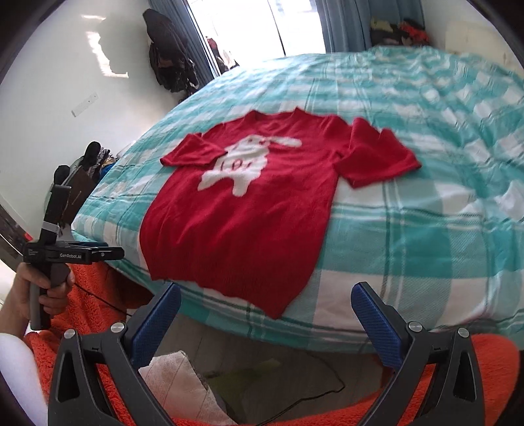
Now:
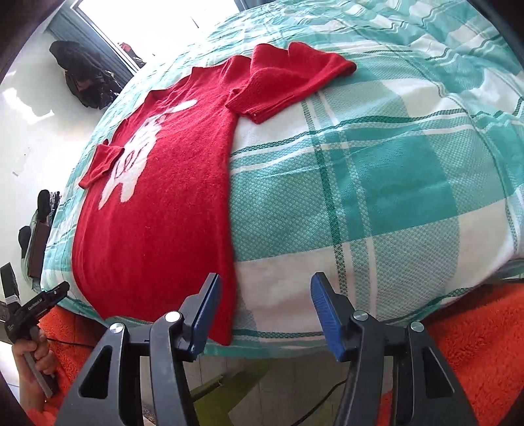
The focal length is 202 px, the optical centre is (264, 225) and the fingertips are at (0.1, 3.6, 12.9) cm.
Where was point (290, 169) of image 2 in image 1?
[370, 226]
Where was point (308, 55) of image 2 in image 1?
[393, 145]
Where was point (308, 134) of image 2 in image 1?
[383, 208]
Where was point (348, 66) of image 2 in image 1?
[416, 166]
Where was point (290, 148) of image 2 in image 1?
[372, 214]
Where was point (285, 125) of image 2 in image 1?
[370, 196]
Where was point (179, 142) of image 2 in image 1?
[292, 173]
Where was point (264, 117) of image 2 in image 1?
[358, 185]
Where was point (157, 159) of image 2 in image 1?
[271, 176]
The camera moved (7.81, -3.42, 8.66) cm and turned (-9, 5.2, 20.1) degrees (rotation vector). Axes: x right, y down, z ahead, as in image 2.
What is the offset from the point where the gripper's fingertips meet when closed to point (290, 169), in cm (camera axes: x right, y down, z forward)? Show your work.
Same point in image 1: (370, 226)
Lens distortion: too large to triangulate
Estimated depth: about 14.6 cm
Right of the camera = (x - centre x) * depth / focal length = (290 - 264) * 14.6 / 202 = 1.9 cm
Down from the camera = (y - centre y) * depth / focal length = (169 - 225) * 14.6 / 202 = -4.0 cm
Offset = (right, down, depth) - fingertips = (1.9, -4.0, 14.6) - (0.1, 3.6, 12.9) = (1.8, -7.6, 1.7) cm
Is that point where the fingertips would close? no
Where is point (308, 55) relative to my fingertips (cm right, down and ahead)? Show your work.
Same point in image 1: (393, 145)
Lens distortion: too large to triangulate
Estimated depth: about 18.7 cm
Right of the camera: about 5.6 cm
Down from the camera: about -21.9 cm
Offset = (right, down, depth) - fingertips = (5.6, -21.9, 18.7) - (0.1, 3.6, 12.9) = (5.5, -25.5, 5.8) cm
Is that point where the fingertips would close? no
